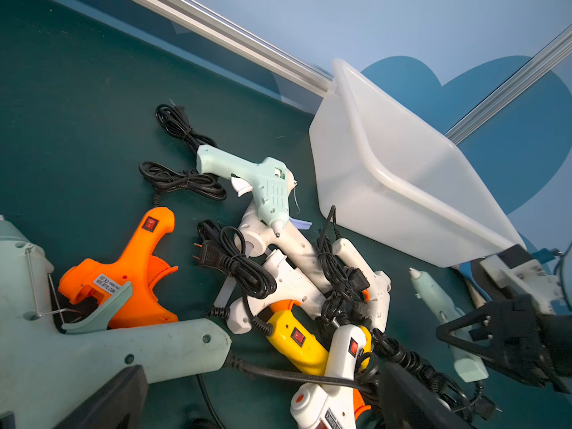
Sliding the storage box at column 391, row 178 over to the large mint glue gun at column 0, row 315 would move it in the image in this vertical direction: down.
For the storage box at column 391, row 178 to get to the large mint glue gun at column 0, row 315, it must be dragged across the image to the left.
With the storage box at column 391, row 178 as reference, camera depth of the large mint glue gun at column 0, row 315: closer.
